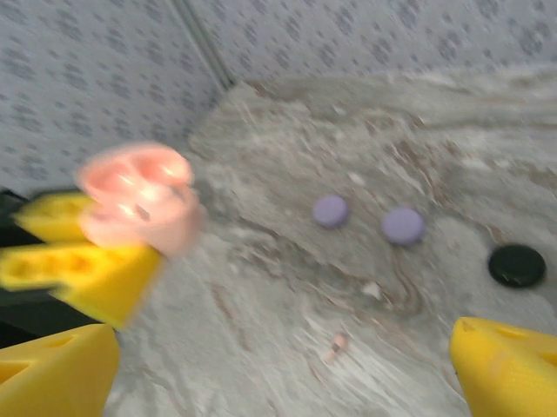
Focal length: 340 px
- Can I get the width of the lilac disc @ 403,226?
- About 4.9 centimeters, judging by the image.
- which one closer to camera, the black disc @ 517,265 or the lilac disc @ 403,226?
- Looks like the black disc.
